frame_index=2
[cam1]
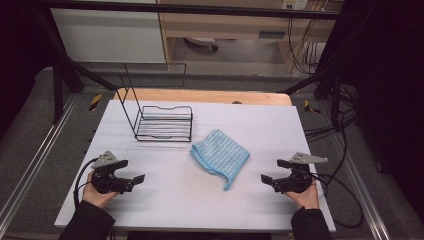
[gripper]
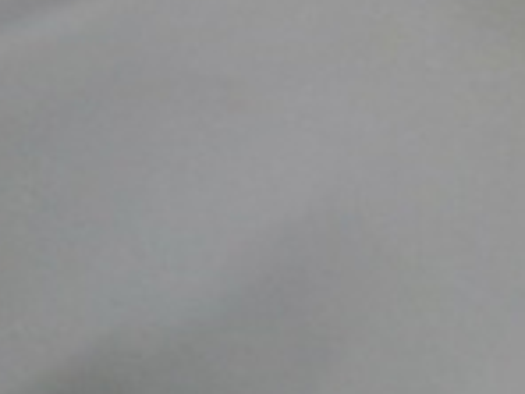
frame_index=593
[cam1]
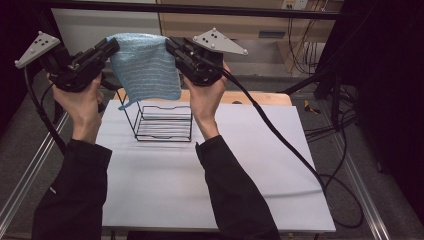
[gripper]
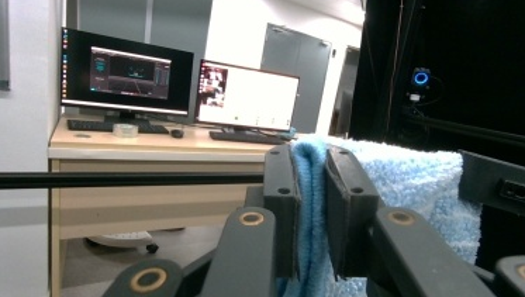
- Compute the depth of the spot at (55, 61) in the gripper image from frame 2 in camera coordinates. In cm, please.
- The distance from the camera to the spot at (55, 61) in the gripper image from frame 2 is 17.8 cm.
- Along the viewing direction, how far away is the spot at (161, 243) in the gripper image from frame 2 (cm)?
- The spot at (161, 243) in the gripper image from frame 2 appears at a camera distance of 15.6 cm.
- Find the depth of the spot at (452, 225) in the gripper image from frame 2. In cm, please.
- The distance between the camera and the spot at (452, 225) in the gripper image from frame 2 comes out to 17.7 cm.
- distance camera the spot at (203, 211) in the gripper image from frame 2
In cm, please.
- The estimated depth of the spot at (203, 211) in the gripper image from frame 2 from the camera is 16.3 cm.
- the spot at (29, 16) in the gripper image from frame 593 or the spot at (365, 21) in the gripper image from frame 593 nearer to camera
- The nearer to the camera, of the spot at (29, 16) in the gripper image from frame 593 and the spot at (365, 21) in the gripper image from frame 593, is the spot at (29, 16) in the gripper image from frame 593.
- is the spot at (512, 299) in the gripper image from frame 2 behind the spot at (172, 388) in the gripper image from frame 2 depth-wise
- yep
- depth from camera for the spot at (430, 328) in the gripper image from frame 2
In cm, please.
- The camera is separated from the spot at (430, 328) in the gripper image from frame 2 by 15.9 cm.
